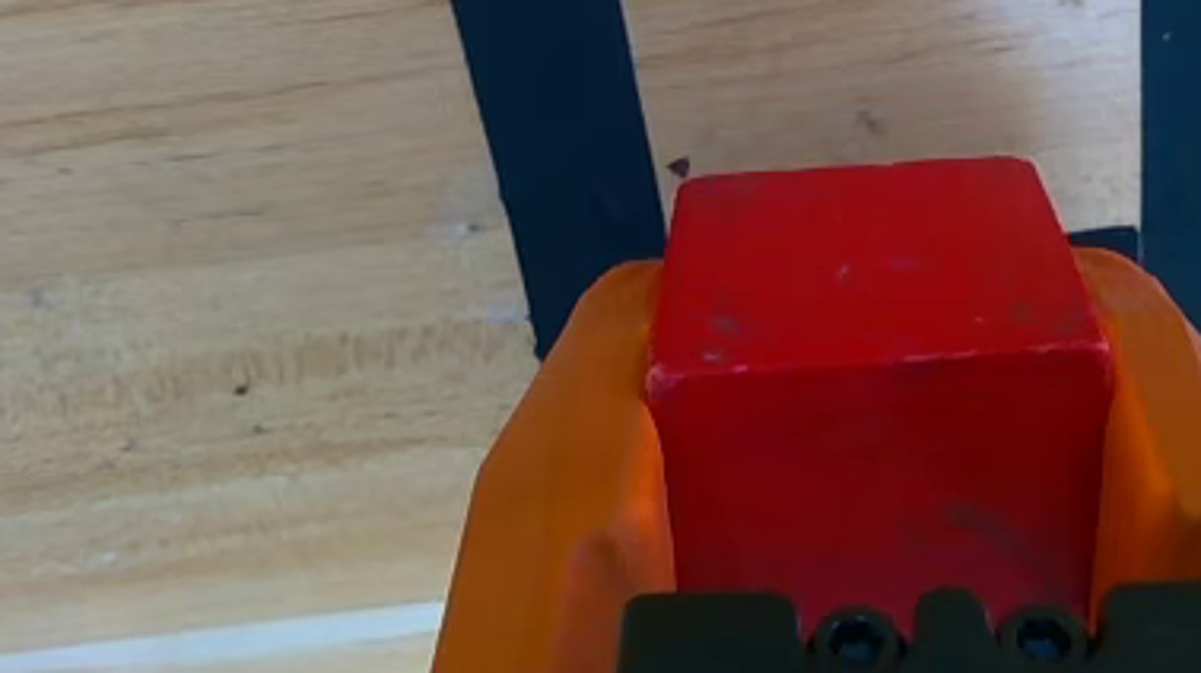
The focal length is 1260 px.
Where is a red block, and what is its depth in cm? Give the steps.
Position in the image: (878, 350)
Endpoints: (653, 412), (1109, 382)
Size in pixels = √((1109 - 653)² + (412 - 382)²) = 457 px
Real size ≈ 4.1 cm
Distance from the camera = focal length · real size / size in pixels = 1260 · 4.1 / 457 = 11.3 cm
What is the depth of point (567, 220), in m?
0.161
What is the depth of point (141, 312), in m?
0.165
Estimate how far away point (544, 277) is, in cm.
16.5
